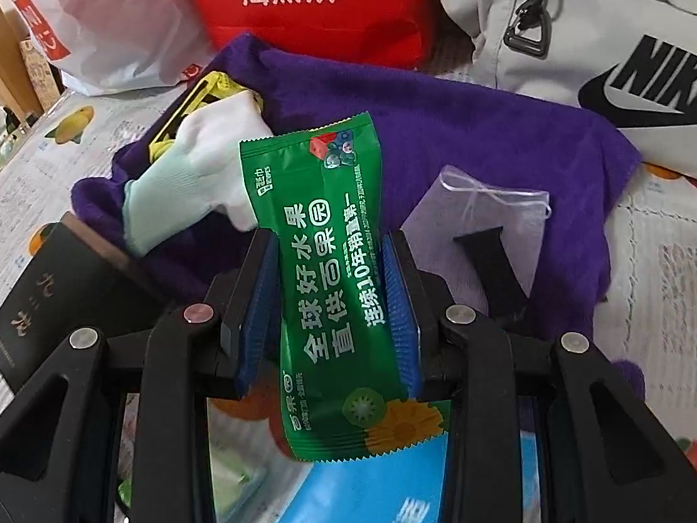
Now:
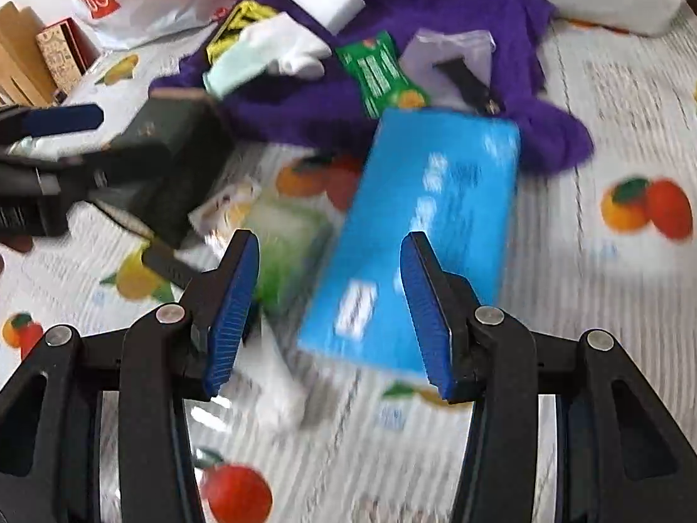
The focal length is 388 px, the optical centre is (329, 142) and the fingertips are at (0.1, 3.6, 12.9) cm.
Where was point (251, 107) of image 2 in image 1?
[181, 271]
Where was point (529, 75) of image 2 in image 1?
[594, 277]
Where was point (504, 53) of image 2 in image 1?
[563, 229]
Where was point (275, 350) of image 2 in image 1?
out of view
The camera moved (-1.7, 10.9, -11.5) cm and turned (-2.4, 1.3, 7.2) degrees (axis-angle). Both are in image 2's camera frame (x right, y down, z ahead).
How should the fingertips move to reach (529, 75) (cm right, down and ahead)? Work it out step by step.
Same point in image 1: (594, 277)
Lens distortion: too large to triangulate
Depth by eye ≈ 27.7 cm
Right of the camera ≈ 16.0 cm
Down from the camera ≈ -5.4 cm
From the fingertips = (right, down, depth) - fingertips = (16.0, -5.4, 27.7) - (0.1, 3.6, 12.9) = (15.9, -9.0, 14.8) cm
Between the fingers? no
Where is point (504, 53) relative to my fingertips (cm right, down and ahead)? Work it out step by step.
Same point in image 1: (563, 229)
Lens distortion: too large to triangulate
Depth by eye ≈ 31.6 cm
Right of the camera ≈ 15.6 cm
Down from the camera ≈ -8.0 cm
From the fingertips = (right, down, depth) - fingertips = (15.6, -8.0, 31.6) - (0.1, 3.6, 12.9) = (15.5, -11.6, 18.7) cm
Between the fingers? no
